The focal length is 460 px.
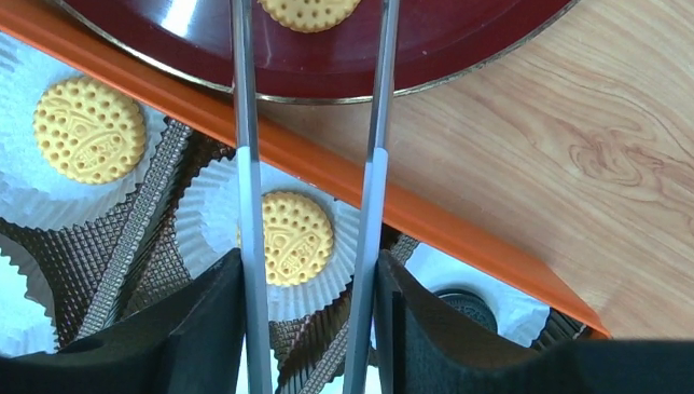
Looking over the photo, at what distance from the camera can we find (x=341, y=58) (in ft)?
0.687

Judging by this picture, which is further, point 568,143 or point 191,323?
point 568,143

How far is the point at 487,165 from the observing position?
240mm

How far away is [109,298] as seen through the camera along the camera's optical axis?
7.65 inches

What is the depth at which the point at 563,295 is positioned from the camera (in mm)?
216

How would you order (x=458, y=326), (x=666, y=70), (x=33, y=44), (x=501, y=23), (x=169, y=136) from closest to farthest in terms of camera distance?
(x=458, y=326)
(x=33, y=44)
(x=169, y=136)
(x=501, y=23)
(x=666, y=70)

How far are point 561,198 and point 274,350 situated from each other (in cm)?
17.3

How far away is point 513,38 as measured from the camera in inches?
7.69

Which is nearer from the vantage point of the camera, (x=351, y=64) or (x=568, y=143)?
(x=351, y=64)

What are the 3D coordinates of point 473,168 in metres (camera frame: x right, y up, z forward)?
(0.064, 0.014, 0.240)

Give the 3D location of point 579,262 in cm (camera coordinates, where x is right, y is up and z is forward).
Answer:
(13.0, -3.7, 26.5)

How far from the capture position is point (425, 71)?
203 millimetres

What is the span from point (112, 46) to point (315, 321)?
159 mm

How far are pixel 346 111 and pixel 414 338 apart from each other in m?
0.155

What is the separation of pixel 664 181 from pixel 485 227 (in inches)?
3.87

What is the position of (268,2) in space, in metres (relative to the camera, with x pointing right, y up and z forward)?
(-0.033, 0.080, 0.191)

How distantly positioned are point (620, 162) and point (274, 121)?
0.180 meters

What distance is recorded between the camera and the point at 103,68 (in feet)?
0.519

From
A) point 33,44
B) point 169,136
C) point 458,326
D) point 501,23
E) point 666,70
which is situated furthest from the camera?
point 666,70

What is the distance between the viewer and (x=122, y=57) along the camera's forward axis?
0.176 m

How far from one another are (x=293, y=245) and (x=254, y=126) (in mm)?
105

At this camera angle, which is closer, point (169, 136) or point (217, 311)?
point (217, 311)

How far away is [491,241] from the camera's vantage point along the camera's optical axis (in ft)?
0.779
